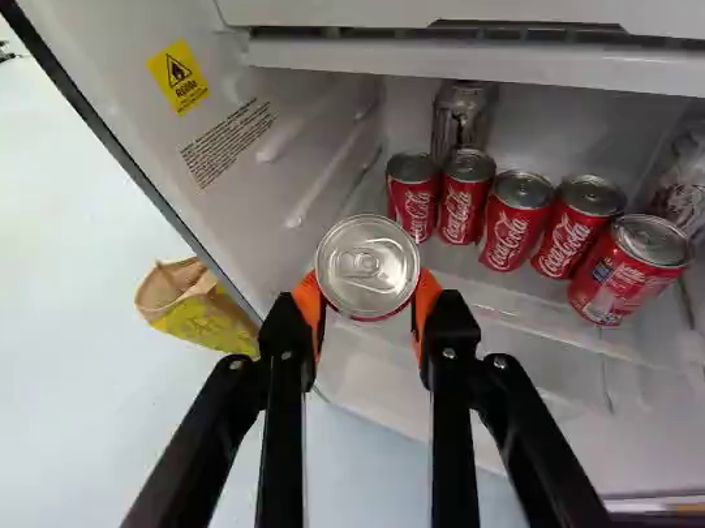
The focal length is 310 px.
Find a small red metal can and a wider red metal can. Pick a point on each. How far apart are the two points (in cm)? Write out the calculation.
Small red metal can: pixel (412, 206), depth ≈ 33.0 cm
Wider red metal can: pixel (620, 278), depth ≈ 25.0 cm
Difference across the image ≈ 17.0 cm
Depth difference = 33.0 - 25.0 = 8.0 cm
Total distance = √(difference across the image² + depth difference²) = √(17.0² + 8.0²) = 18.8 cm
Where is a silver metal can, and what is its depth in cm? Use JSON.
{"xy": [460, 117], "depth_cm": 33.9}
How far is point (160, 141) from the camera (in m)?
0.181
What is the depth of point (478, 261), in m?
0.360
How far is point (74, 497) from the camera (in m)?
0.551
